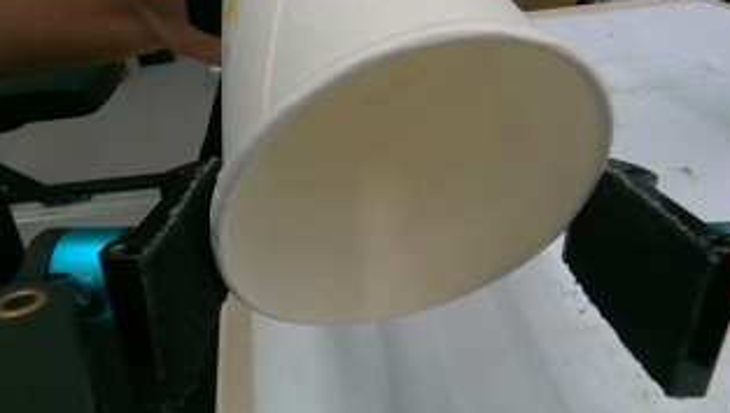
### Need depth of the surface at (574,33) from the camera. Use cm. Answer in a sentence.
From where the picture was taken, the surface at (574,33) is about 50.6 cm away.

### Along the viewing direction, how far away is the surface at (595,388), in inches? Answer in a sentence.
In camera coordinates, the surface at (595,388) has a depth of 7.5 in.

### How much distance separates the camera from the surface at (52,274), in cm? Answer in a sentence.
The depth of the surface at (52,274) is 7.9 cm.

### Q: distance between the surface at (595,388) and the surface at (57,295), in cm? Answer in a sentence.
distance from the surface at (595,388) to the surface at (57,295) is roughly 18.6 cm

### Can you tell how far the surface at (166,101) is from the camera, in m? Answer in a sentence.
The surface at (166,101) has a depth from the camera of 1.963 m.

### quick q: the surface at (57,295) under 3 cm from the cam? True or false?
false

